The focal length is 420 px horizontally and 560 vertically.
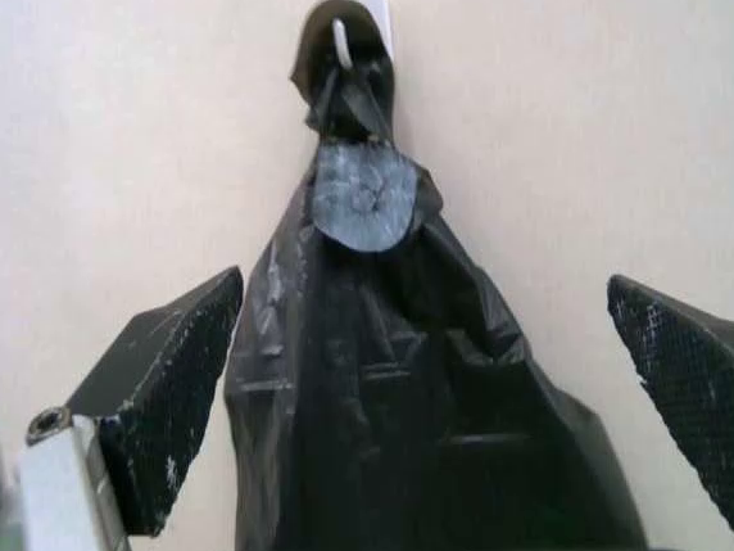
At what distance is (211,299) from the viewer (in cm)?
10.5

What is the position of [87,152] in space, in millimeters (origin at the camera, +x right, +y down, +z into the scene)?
(-288, -95, 436)

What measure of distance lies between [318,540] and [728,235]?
0.292 meters

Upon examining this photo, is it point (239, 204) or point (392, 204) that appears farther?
point (239, 204)

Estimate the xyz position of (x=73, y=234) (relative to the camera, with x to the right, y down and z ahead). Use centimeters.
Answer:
(-32.0, -3.4, 46.2)

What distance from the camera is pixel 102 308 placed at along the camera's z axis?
1.507ft

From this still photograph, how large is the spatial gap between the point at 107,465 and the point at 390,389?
22.6 centimetres

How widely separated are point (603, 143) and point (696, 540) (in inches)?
7.87

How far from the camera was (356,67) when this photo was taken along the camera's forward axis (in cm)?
27.7

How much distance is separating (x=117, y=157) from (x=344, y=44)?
27.7 cm

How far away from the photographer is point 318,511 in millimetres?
289

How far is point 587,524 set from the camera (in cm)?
25.4

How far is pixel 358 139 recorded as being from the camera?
0.279 metres

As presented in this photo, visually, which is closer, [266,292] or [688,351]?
[688,351]

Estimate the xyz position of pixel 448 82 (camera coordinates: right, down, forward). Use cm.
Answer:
(5.7, -10.1, 29.1)

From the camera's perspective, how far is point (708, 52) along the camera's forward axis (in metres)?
0.233

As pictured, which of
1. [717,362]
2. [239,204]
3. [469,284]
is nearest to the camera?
[717,362]

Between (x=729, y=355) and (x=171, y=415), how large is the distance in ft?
0.356

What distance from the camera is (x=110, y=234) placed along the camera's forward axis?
0.439m

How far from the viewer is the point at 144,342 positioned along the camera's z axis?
0.291ft

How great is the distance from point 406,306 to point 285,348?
92 mm

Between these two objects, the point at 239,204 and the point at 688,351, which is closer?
the point at 688,351

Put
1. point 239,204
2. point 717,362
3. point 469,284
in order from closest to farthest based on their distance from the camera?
point 717,362 → point 469,284 → point 239,204
